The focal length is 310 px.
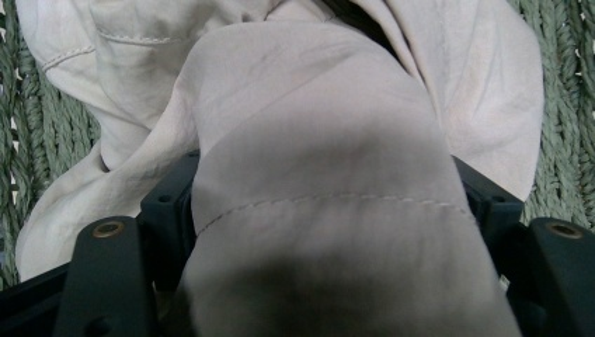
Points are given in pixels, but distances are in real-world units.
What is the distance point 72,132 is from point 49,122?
0.44 inches

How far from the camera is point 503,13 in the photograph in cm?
12.8

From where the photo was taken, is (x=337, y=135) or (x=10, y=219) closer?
(x=337, y=135)

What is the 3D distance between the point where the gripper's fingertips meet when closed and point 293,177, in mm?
44

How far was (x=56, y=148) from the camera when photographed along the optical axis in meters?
0.138

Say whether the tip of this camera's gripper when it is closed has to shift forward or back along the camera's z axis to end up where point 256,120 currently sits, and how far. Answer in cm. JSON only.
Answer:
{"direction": "back", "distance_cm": 3.5}

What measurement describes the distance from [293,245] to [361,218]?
0.048 ft

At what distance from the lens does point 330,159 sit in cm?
6.9

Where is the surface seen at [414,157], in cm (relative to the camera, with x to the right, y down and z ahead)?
(2.6, -0.2, 6.7)

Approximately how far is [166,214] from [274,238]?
3.2cm

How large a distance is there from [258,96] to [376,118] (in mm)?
31

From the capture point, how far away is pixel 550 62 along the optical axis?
0.458 feet

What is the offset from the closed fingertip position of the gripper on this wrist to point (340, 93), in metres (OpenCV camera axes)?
(0.001, -0.020, -0.037)

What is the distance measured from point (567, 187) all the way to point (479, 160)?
57 mm

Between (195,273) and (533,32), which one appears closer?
(195,273)

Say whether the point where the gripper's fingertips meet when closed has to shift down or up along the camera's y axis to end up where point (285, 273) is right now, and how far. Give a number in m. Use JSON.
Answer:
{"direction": "down", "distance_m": 0.019}

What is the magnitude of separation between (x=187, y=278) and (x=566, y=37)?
0.184m

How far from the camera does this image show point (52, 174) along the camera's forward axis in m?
0.137

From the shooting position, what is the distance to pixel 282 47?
0.085 metres

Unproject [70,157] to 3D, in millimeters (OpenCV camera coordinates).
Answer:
(-103, -5, 138)

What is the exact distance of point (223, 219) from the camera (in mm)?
70

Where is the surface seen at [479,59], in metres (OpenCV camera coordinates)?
(0.072, -0.043, 0.120)

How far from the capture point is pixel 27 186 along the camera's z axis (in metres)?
0.130

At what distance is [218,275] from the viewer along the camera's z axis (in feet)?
0.205
